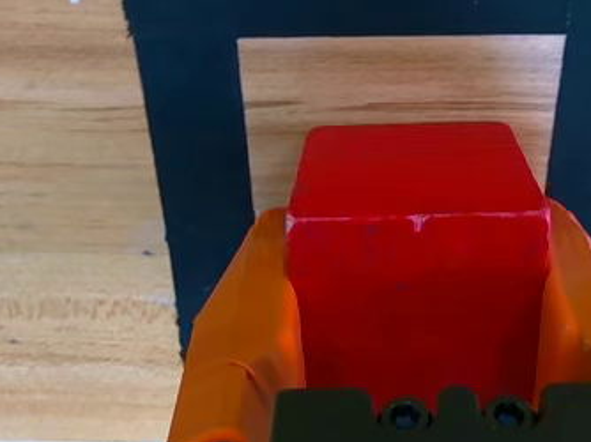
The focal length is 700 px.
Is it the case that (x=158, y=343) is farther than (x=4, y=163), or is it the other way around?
(x=158, y=343)

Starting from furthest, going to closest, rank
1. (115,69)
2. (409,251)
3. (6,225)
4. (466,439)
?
(6,225) → (115,69) → (409,251) → (466,439)

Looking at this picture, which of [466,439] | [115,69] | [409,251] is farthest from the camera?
[115,69]

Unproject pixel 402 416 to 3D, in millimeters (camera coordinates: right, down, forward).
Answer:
(12, 23, 81)

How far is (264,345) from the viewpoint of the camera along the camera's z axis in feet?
0.332

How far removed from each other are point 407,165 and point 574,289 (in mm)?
35

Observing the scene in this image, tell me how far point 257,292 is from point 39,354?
0.298ft

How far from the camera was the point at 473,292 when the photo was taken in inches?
4.35

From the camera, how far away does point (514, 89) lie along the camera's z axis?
0.132 metres

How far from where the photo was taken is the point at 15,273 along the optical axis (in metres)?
0.167

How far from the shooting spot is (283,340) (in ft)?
0.340

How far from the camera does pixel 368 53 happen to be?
0.131 metres

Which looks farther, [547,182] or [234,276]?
[547,182]

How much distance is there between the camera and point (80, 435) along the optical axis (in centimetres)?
19.3

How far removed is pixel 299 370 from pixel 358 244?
2.2 cm

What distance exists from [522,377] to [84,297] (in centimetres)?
10.2

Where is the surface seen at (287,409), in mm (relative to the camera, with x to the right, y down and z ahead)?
(-1, 19, 74)

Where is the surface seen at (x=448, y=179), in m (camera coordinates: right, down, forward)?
(0.026, -0.007, 0.115)

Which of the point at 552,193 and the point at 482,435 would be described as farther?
the point at 552,193

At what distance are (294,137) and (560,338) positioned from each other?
0.066 metres

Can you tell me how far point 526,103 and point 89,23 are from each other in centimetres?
8.6

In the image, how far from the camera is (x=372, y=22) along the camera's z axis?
128 millimetres

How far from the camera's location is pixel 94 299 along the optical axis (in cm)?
16.9
